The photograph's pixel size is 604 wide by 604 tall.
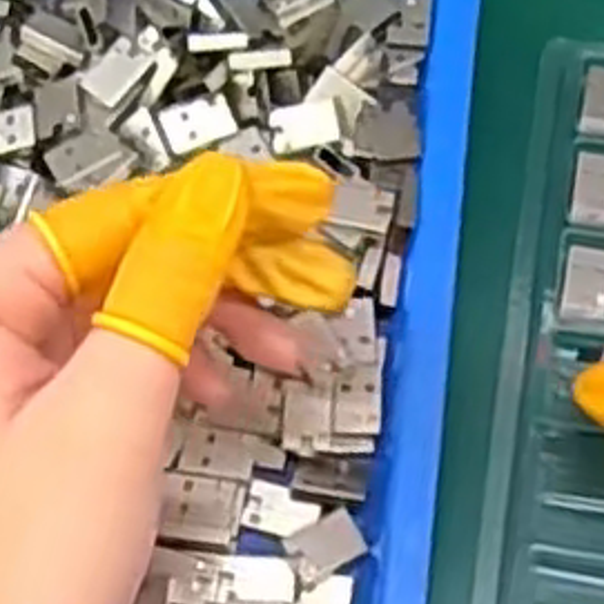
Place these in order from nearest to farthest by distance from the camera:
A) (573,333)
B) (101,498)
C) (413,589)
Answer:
(101,498) → (413,589) → (573,333)

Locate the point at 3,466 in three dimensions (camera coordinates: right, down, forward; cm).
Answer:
(-5.2, 2.9, 23.9)

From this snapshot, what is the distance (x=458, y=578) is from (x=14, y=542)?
128 millimetres

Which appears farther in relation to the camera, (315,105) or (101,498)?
(315,105)

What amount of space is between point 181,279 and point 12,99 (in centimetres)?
13.0

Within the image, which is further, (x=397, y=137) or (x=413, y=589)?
(x=397, y=137)

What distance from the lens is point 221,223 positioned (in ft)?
0.84

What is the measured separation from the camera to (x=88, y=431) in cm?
24.0

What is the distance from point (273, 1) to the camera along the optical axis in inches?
14.47

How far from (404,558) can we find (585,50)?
0.16m

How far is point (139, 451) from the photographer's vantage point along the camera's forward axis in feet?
0.81

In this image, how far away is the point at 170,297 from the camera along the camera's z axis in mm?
250

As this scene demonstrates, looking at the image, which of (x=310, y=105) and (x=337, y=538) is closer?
(x=337, y=538)

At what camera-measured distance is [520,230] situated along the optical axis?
36.1 centimetres

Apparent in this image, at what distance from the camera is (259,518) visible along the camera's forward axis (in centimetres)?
32.4

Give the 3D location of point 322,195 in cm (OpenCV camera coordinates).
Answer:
(0.4, -2.2, 27.7)

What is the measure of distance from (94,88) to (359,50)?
71 millimetres

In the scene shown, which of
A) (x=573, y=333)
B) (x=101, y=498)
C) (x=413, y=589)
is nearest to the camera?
(x=101, y=498)

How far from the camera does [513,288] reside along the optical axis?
0.35 meters

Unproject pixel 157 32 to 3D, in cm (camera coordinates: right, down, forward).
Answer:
(-3.9, -7.3, 36.1)

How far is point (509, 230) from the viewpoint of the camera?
14.29 inches

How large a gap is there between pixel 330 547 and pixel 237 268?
0.251 feet
